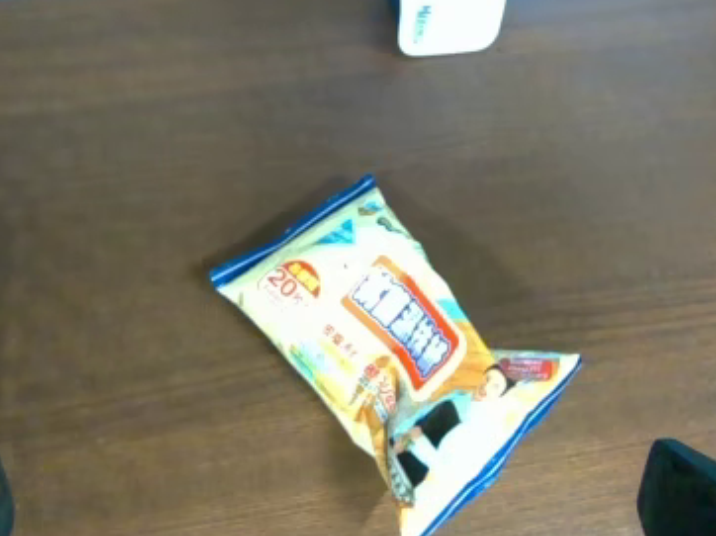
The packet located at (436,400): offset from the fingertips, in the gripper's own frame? 6.0 cm right / 16.0 cm down / 21.6 cm forward.
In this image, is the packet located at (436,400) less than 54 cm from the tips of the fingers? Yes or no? Yes.
